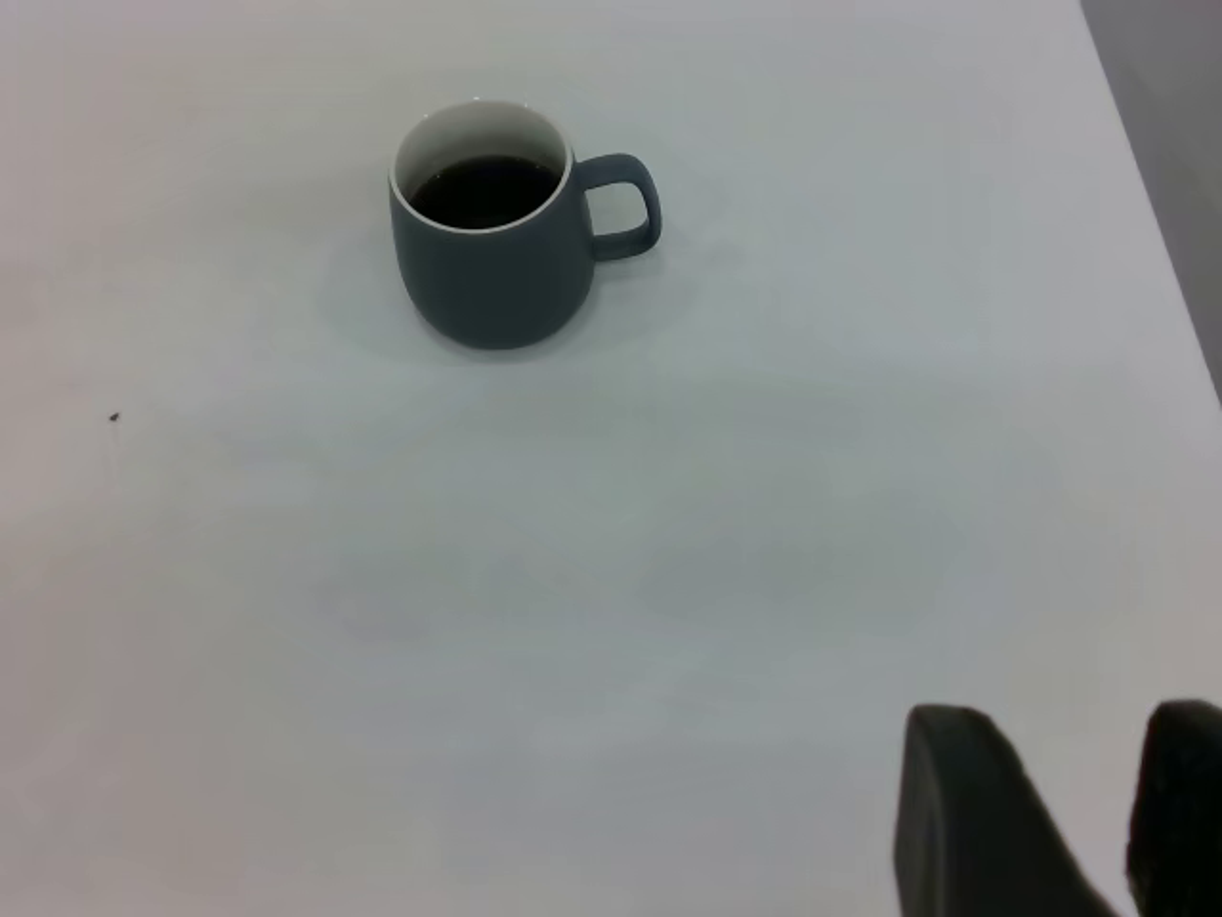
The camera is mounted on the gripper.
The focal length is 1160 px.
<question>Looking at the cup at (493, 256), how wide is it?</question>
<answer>0.103 meters</answer>
